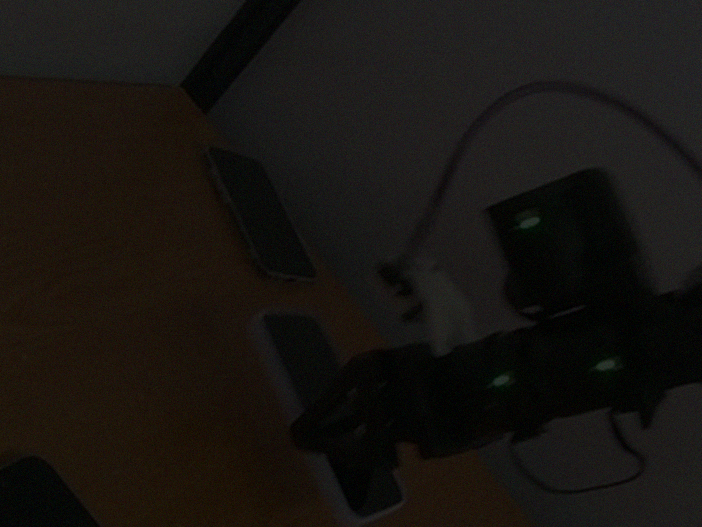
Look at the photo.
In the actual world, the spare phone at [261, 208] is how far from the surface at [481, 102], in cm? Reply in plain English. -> ~22.4 cm
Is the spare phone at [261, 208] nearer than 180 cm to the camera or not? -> Yes.
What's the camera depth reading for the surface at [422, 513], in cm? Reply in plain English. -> 61.9 cm from the camera.
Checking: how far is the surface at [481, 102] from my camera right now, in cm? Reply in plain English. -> 74.6 cm.
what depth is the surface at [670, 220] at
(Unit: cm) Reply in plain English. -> It's about 69.1 cm away.
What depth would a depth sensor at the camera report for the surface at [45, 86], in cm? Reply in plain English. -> Estimated at 65.2 cm.
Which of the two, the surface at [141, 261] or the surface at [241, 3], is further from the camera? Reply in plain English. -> The surface at [241, 3] is the more distant one.
